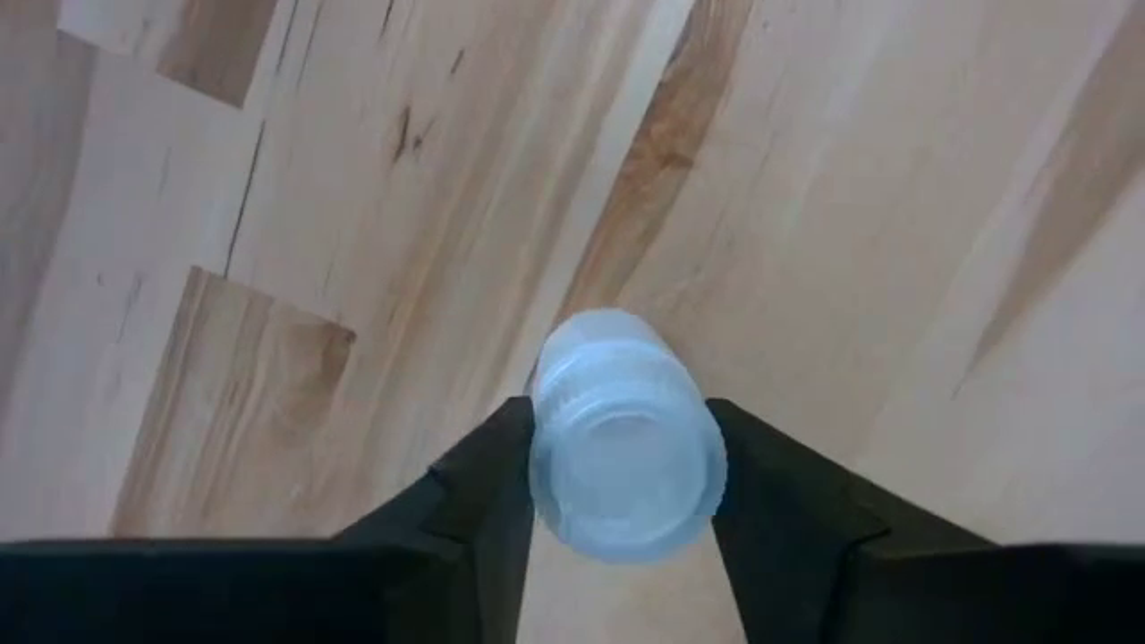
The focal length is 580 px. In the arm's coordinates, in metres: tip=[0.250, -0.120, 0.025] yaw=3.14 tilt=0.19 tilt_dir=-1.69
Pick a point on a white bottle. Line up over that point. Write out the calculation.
White bottle: at (627, 458)
Where the gripper would land: (629, 428)
Offset right in the picture ≈ -0.003 m
Offset up in the picture ≈ 0.002 m
Picture right, in the arm's axes = (cos(yaw), sin(yaw)) = (cos(3.14), sin(3.14)) = (-1.000, 0.002)
Picture up, in the arm's axes = (-sin(yaw), cos(yaw)) = (-0.002, -1.000)
Move = offset right × picture right + offset up × picture up = -0.003 × (-1.000, 0.002) + 0.002 × (-0.002, -1.000) = (0.003, -0.002) m
Target = tip + move = (0.250, -0.120) + (0.003, -0.002) = (0.253, -0.122) m
Distance to move = √(0.003² + (-0.002)²) = 0.004 m
Lined up before the move (within 0.02 m)? 0.004 < 0.02, so yes
